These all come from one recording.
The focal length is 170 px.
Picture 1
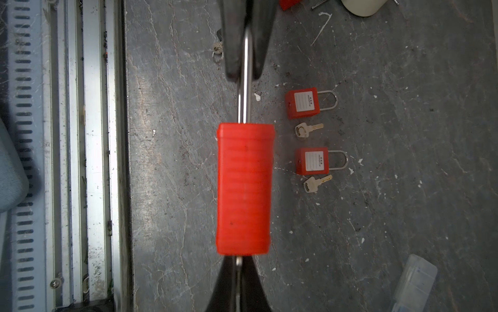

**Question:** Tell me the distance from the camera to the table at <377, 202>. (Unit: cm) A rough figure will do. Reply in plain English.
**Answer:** It's about 31 cm away.

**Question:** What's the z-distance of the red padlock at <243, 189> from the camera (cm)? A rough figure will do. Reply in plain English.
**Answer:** 6 cm from the camera.

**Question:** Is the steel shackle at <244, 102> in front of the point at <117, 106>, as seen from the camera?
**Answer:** yes

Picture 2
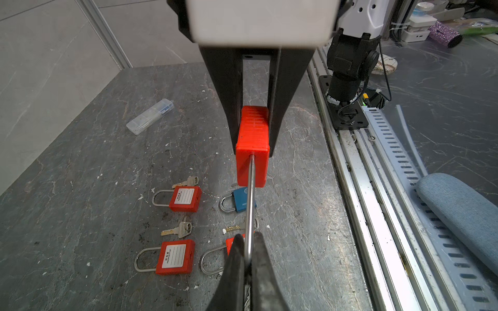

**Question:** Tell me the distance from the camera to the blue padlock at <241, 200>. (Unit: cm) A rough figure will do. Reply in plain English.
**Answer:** Looks like 30 cm.

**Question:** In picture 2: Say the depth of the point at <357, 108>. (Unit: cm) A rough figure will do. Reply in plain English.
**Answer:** The camera is 41 cm from the point at <357, 108>.

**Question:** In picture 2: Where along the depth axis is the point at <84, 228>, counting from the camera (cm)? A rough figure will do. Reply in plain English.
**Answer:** 31 cm.

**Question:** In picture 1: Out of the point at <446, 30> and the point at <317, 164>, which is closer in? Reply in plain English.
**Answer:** The point at <317, 164> is in front.

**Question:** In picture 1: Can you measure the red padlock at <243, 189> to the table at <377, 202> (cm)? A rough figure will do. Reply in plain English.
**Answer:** Just about 35 cm.

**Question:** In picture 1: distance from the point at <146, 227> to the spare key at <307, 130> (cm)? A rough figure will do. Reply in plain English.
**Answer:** Somewhere around 28 cm.

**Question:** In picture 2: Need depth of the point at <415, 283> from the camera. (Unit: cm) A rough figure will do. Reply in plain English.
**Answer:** 22 cm.

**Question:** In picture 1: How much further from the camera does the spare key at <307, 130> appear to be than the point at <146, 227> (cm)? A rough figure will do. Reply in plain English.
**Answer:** Around 4 cm, I think.

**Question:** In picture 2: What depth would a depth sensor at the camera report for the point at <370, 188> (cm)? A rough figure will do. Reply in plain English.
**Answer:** Roughly 30 cm from the viewpoint.

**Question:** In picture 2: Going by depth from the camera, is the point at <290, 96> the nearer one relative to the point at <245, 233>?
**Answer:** no

